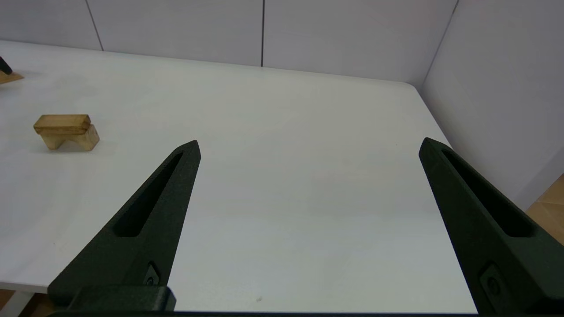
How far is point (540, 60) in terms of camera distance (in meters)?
0.351

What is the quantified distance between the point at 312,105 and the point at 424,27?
28.6 cm

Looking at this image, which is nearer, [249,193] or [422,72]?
[249,193]

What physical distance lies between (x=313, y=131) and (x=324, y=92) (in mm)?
157

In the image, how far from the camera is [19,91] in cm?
51.5

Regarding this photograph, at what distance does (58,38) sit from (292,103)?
57.6cm

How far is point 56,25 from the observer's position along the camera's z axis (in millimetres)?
635

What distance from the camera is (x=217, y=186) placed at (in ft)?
1.186

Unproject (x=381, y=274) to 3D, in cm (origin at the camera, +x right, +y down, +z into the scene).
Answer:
(9.8, 11.4, 28.1)

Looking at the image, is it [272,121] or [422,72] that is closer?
[272,121]

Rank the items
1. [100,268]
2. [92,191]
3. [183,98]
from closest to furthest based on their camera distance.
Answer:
[100,268]
[92,191]
[183,98]

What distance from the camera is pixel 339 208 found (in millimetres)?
347

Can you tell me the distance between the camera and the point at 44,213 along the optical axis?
0.311 meters

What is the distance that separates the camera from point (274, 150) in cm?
42.8

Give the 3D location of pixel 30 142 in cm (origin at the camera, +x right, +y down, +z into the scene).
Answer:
(-36.4, -2.6, 40.6)

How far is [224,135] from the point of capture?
452 millimetres

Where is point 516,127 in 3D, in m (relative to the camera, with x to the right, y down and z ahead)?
(0.312, -0.045, 0.378)

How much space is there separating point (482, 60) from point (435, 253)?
1.124ft

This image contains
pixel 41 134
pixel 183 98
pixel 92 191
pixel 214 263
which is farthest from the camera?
pixel 183 98

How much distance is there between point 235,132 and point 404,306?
1.074 ft

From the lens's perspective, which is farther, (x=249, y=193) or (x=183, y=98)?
(x=183, y=98)

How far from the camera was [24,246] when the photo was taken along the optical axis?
10.97 inches

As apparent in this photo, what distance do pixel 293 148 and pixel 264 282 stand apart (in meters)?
0.220
